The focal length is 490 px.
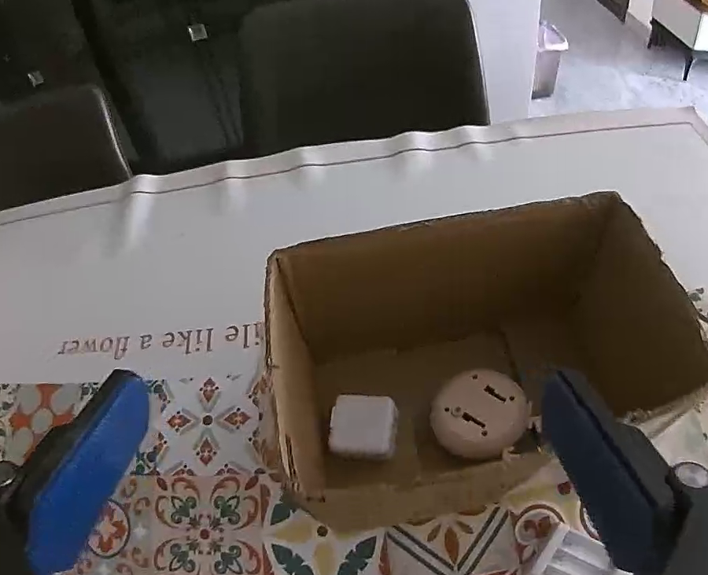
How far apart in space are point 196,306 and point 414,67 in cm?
48.2

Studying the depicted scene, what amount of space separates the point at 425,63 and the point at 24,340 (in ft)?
2.189

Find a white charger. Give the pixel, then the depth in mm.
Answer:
(363, 425), 334 mm

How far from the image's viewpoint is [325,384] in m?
0.386

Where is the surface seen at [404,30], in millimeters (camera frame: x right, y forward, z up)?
(78, 649, 383)

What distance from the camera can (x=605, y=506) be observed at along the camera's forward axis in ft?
0.253

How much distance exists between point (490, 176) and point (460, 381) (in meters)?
0.274

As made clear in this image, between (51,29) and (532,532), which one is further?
(51,29)

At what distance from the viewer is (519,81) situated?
1.447m

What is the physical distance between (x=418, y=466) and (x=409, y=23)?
0.608 m

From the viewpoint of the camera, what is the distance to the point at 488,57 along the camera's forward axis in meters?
1.364

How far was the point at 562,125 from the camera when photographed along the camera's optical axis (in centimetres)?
56.8

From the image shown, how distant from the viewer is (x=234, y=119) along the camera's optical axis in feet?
5.163

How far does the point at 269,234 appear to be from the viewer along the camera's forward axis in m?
0.510

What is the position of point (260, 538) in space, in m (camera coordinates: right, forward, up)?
(-0.069, 0.328, -0.192)

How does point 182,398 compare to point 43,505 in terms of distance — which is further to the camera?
point 182,398

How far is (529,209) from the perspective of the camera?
0.287 metres

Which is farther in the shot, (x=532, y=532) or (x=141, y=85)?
(x=141, y=85)

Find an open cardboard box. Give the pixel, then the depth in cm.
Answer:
(474,254), 30.9 cm
